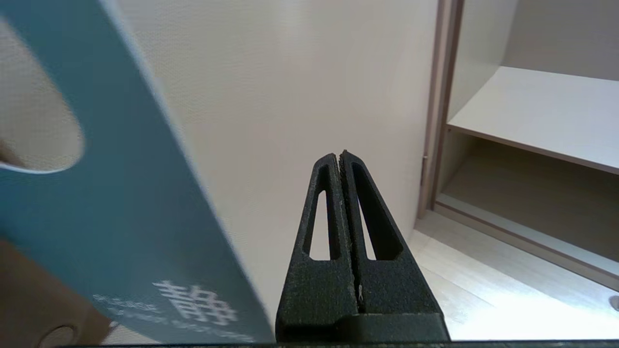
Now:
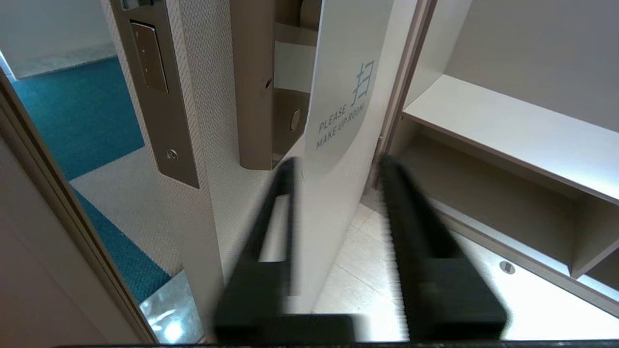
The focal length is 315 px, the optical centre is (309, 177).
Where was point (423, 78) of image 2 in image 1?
[472, 78]
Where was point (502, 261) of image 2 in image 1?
[612, 295]
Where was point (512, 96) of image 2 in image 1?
[603, 77]
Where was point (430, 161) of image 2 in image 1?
[497, 170]
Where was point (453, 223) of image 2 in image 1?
[533, 247]
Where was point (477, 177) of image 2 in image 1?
[563, 184]
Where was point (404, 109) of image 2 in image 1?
[449, 121]
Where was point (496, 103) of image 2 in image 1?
[577, 91]
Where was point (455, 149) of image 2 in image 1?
[530, 151]
